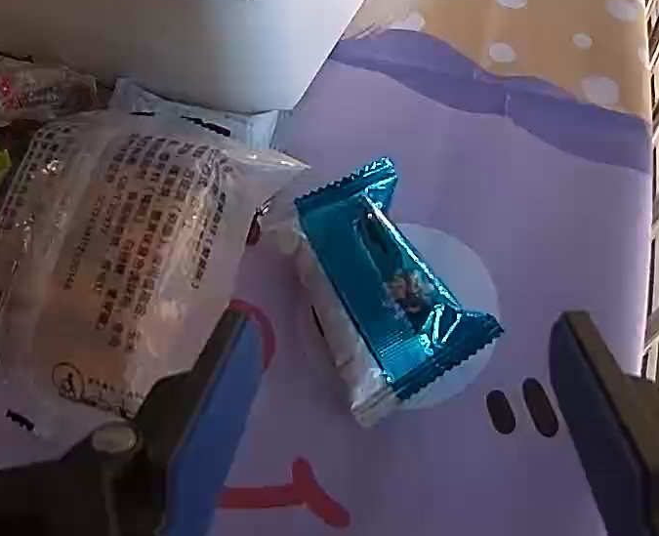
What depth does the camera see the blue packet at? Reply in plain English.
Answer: About 183 mm.
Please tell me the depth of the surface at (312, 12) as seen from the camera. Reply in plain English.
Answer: That's 209 mm.
